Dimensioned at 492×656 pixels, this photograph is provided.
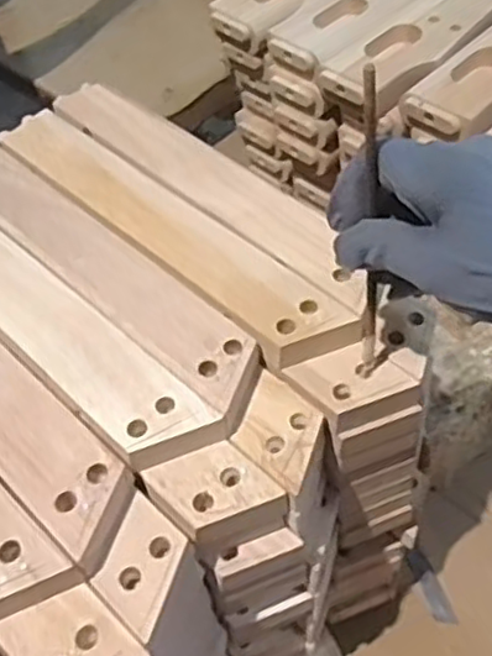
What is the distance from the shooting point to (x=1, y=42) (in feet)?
3.508

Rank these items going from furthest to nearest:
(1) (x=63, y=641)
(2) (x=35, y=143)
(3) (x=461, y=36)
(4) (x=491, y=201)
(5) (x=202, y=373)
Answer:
(3) (x=461, y=36), (2) (x=35, y=143), (5) (x=202, y=373), (1) (x=63, y=641), (4) (x=491, y=201)

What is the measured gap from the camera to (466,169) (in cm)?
28.1

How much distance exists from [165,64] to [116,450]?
0.721 m

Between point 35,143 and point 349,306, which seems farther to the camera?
point 35,143

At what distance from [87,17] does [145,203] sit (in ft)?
2.416

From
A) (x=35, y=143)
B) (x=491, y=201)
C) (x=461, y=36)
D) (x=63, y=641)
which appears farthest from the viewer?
(x=461, y=36)

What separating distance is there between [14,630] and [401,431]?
0.705 feet

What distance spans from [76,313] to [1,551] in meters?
0.133

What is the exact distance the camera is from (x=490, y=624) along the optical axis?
2.091ft

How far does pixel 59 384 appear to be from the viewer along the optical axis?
40.3cm

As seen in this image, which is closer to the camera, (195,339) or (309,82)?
(195,339)

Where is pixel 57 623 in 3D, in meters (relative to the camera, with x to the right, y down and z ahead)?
(-0.082, 0.127, 0.354)

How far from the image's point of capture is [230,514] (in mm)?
376

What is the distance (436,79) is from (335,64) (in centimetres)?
8.4

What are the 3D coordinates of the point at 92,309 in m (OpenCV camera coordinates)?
(-0.086, -0.011, 0.435)

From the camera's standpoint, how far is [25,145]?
533 millimetres

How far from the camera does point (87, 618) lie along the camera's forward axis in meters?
0.353

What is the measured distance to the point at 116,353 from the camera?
414 mm

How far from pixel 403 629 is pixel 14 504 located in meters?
0.397

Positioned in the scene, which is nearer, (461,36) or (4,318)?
(4,318)

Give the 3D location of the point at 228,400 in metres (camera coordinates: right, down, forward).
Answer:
(-0.009, 0.035, 0.388)

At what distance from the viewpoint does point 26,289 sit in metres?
0.447
